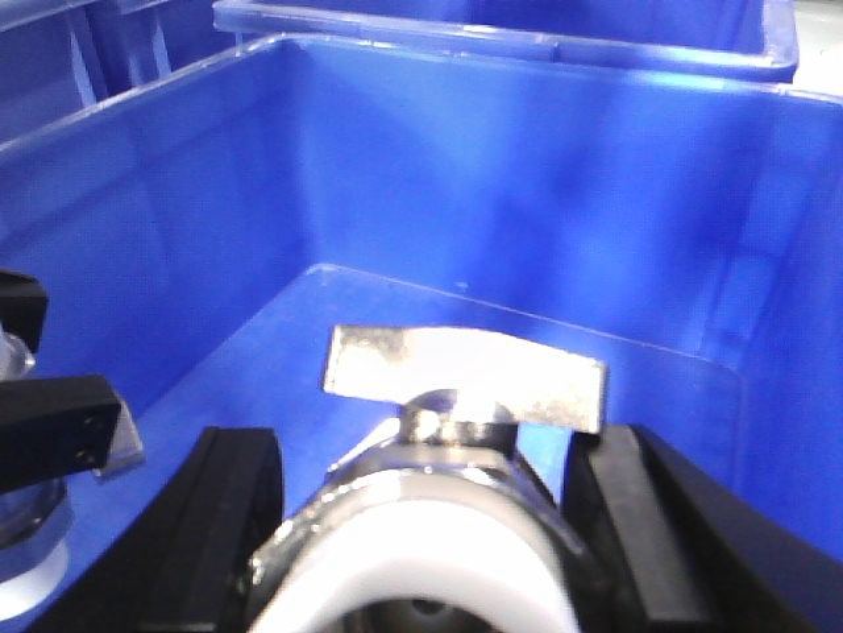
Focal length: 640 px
Measured end to end, the flat butterfly handle is approximately 4.7 cm.
The true width of the flat butterfly handle is 1.5 cm.
Along the camera's viewing axis, the metal valve is 9.7 cm out.
The photo places the flat butterfly handle at a depth of 10.9 cm.
